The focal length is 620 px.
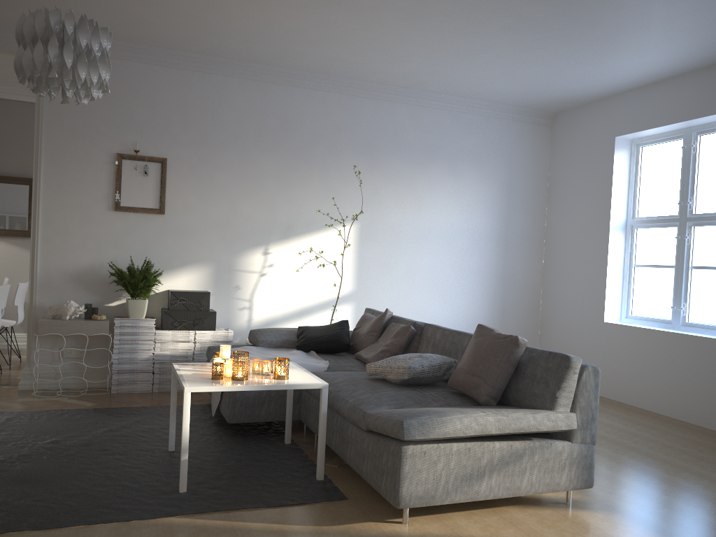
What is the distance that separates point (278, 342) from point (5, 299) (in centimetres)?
255

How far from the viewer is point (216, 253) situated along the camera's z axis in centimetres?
537

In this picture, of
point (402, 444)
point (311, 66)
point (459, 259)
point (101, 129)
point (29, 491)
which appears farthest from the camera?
point (459, 259)

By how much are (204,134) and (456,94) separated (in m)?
2.43

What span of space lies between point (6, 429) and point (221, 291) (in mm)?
2044

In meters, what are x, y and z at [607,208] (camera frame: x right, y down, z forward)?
(2.33, -0.65, 5.77)

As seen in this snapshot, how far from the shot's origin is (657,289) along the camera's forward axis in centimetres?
552

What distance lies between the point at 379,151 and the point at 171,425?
336 cm

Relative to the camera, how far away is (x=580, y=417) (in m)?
2.96

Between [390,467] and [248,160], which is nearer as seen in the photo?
[390,467]

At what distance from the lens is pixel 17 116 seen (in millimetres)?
6637

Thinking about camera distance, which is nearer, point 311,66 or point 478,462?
point 478,462

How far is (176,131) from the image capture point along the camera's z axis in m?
5.20

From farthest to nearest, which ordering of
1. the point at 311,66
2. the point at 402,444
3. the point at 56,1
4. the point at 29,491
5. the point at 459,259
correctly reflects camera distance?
the point at 459,259
the point at 311,66
the point at 56,1
the point at 29,491
the point at 402,444

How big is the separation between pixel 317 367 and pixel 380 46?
249 centimetres

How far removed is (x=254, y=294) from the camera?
5.50 metres

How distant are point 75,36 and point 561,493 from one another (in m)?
3.07

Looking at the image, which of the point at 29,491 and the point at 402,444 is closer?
the point at 402,444

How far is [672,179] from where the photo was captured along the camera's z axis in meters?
5.41

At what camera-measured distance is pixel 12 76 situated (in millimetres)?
6127

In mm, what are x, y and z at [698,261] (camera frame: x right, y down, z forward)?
(2824, -142, 5136)

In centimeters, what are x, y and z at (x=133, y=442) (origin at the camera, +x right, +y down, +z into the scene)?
(-132, 97, 364)

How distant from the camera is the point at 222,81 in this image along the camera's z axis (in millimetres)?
5318
